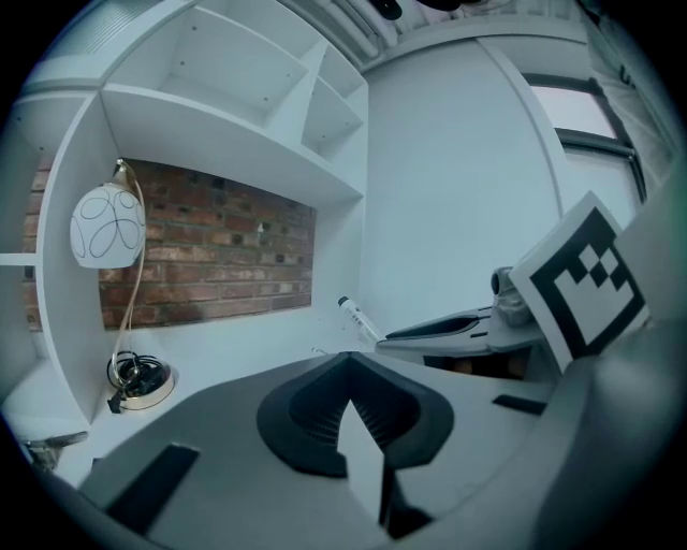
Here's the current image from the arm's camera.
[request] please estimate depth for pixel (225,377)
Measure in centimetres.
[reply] 27.1 cm.
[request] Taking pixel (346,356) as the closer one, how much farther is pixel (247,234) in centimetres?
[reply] 41.1 cm.
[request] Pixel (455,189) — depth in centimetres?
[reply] 49.4 cm.
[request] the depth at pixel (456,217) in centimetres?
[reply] 49.0 cm.
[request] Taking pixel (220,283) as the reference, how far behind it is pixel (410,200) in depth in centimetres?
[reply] 7.0 cm.
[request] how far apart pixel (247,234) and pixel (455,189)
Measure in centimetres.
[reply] 77.0 cm.
